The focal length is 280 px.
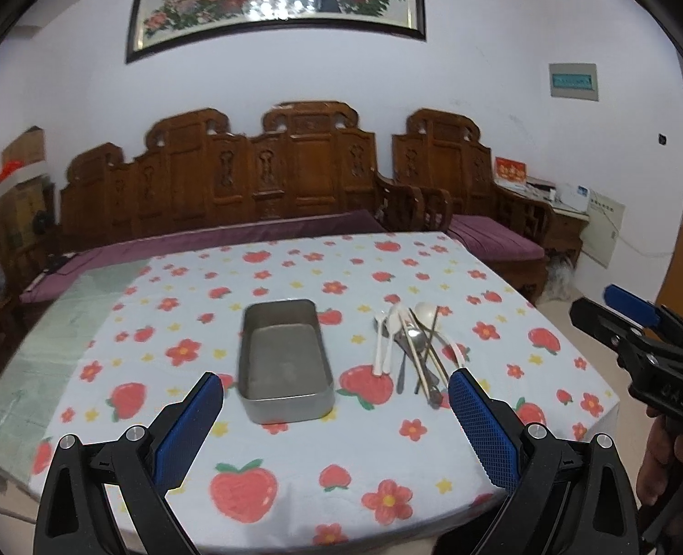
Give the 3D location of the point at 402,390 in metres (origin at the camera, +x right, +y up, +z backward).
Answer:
(0.088, -0.161, -0.372)

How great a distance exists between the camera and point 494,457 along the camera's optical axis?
0.07 m

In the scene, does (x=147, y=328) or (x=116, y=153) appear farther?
(x=116, y=153)

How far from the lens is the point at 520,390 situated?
0.35 metres

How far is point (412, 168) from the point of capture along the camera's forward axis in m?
1.51

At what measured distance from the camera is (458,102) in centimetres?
141.3

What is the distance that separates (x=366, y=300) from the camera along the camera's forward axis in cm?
57.6

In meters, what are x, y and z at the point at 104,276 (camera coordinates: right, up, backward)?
(-0.782, 0.019, -0.683)

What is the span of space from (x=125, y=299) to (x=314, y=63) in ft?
4.79

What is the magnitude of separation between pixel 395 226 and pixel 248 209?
0.77m

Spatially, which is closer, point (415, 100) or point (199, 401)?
point (199, 401)

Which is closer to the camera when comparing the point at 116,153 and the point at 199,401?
the point at 199,401

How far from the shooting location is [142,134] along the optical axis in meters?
1.18

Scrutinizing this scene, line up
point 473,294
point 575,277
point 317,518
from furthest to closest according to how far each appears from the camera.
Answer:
point 575,277
point 473,294
point 317,518

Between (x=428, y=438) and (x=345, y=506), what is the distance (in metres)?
0.14

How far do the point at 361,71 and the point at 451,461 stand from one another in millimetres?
1719

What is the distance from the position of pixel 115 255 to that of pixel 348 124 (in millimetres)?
1435

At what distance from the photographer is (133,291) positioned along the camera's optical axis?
59.8 cm

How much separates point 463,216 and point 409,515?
1642 millimetres

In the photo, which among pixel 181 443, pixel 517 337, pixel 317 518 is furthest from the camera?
pixel 517 337

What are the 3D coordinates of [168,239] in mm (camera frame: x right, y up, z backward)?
(-891, 209, -1249)

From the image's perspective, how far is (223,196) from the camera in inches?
53.79

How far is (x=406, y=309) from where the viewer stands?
0.54m
